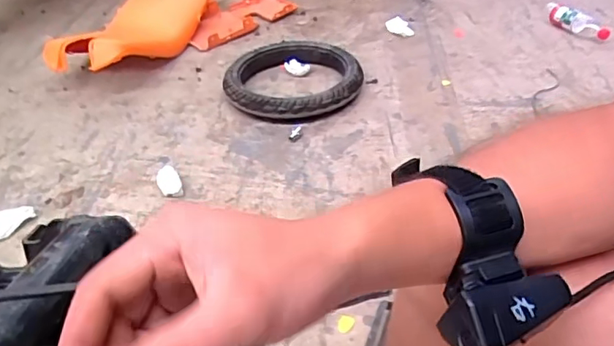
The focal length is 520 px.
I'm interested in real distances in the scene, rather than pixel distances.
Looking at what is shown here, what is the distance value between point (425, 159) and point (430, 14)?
78.7 centimetres

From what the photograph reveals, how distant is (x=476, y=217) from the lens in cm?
26.5

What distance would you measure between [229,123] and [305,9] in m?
0.709

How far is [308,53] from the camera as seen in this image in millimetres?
1452

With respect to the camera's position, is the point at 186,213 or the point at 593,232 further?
the point at 593,232

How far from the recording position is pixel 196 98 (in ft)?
4.428

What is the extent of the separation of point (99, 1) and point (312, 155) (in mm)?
1340

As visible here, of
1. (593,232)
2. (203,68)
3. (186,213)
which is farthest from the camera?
(203,68)

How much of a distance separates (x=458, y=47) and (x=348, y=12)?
1.388 feet

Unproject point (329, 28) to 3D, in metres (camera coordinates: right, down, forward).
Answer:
(0.073, -0.471, 1.674)

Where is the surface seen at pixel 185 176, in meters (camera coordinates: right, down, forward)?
(-0.264, 0.007, 1.130)

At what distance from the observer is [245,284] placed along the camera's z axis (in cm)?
20.4

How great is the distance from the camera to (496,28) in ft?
5.323

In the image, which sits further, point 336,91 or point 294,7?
point 294,7

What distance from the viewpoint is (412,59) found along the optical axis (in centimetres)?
146.2

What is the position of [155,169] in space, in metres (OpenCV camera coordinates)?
(-0.334, -0.009, 1.145)

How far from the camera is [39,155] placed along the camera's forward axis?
47.33 inches

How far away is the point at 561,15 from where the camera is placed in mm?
1594

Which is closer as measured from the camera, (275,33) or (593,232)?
(593,232)

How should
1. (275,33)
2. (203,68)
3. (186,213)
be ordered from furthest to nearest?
(275,33) → (203,68) → (186,213)

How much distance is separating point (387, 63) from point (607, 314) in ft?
3.957

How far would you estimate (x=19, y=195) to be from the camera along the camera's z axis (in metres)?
1.098

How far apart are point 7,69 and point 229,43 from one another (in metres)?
0.650
